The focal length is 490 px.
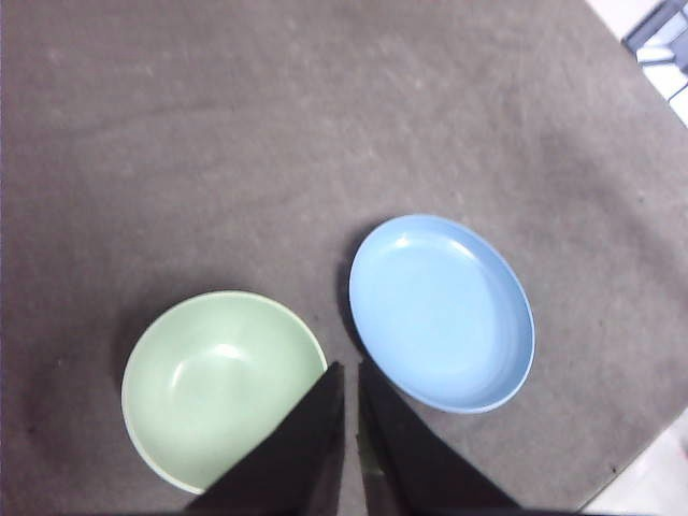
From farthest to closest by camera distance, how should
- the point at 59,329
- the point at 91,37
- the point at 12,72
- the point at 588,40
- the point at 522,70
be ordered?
1. the point at 588,40
2. the point at 522,70
3. the point at 91,37
4. the point at 12,72
5. the point at 59,329

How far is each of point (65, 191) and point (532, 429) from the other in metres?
0.47

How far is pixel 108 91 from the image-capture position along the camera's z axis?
0.46 m

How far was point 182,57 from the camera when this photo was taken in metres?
0.52

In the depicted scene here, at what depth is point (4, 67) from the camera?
0.43 meters

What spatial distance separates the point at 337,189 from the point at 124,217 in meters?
0.21

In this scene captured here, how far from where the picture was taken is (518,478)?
440 mm

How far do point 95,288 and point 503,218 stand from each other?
0.44m

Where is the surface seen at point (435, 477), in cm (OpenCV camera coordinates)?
(1.2, 3.3, 7.3)

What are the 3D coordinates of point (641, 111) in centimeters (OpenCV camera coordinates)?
(50.3, -25.7, 85.5)

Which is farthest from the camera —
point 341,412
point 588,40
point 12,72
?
point 588,40

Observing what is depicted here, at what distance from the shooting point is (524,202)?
2.033 ft

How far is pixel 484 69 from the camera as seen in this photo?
28.66 inches

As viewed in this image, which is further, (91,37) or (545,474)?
(91,37)

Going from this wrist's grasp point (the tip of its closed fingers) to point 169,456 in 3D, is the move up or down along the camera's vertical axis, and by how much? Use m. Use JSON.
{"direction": "down", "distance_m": 0.100}

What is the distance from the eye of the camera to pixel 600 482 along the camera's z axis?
471mm

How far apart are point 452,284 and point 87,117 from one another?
379 mm

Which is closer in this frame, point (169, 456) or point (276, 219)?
point (169, 456)

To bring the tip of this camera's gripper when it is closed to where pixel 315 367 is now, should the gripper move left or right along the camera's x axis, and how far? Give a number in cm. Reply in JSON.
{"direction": "left", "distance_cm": 3.0}

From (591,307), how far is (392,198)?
0.889 feet

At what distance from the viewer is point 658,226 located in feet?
2.32

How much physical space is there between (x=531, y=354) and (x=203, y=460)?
0.31 metres

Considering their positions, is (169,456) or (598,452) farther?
(598,452)

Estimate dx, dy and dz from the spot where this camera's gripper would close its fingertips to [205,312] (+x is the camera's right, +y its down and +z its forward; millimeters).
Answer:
(-110, 10, 241)

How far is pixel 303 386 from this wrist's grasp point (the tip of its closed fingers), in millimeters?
275

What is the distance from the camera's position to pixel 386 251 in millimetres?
490

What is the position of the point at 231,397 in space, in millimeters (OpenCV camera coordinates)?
(-93, 107, 379)
